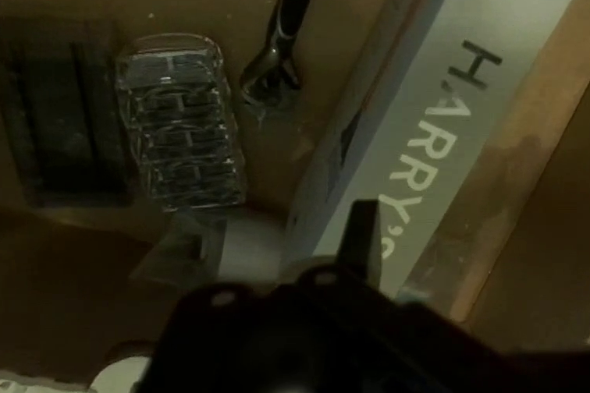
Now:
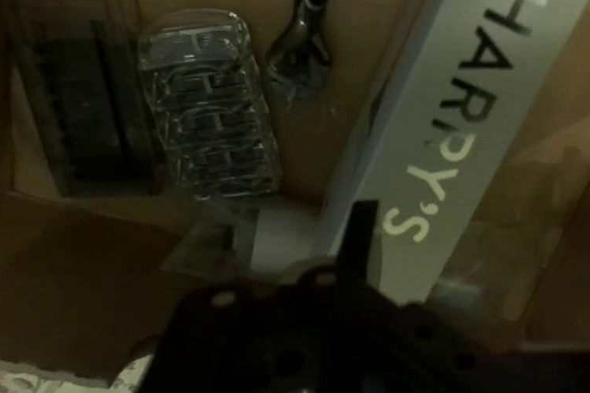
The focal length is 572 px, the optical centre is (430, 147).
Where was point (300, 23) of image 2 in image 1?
[273, 50]
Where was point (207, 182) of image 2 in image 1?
[176, 195]
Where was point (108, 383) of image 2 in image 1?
[87, 387]
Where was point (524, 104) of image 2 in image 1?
[479, 144]
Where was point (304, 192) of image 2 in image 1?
[269, 204]
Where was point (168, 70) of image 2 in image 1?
[144, 90]
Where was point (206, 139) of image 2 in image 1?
[177, 155]
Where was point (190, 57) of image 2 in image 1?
[166, 79]
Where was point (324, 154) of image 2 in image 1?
[289, 169]
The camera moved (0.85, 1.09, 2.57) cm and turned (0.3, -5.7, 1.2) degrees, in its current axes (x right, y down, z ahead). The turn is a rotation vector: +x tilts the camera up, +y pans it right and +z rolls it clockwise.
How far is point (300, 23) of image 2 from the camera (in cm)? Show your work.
Same point in image 1: (273, 50)
Lens distortion: small
Corrected for the turn = (273, 50) rotated by (-0.3, 5.7, -1.2) degrees = (331, 58)
Disparity in y = 58 − 23 = 35 px
Pixels from centre = 58 − 147 = -89 px
Depth = (focal length × move down − pixels from centre × move ahead) / disparity = (572 × 1.09 − (-89) × 2.57) / 35 = (623.48 − (-228.73)) / 35 = 852.21 / 35 = 24.3 cm
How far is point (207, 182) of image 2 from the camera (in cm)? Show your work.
Same point in image 1: (176, 195)
Lens distortion: small
Corrected for the turn = (176, 195) rotated by (-0.3, 5.7, -1.2) degrees = (242, 201)
Disparity in x = 242 − 207 = 35 px
Pixels from centre = 242 − 430 = -188 px
Depth = (focal length × move right − pixels from centre × move ahead) / disparity = (572 × 0.85 − (-188) × 2.57) / 35 = (486.2 − (-483.16)) / 35 = 969.36 / 35 = 27.7 cm
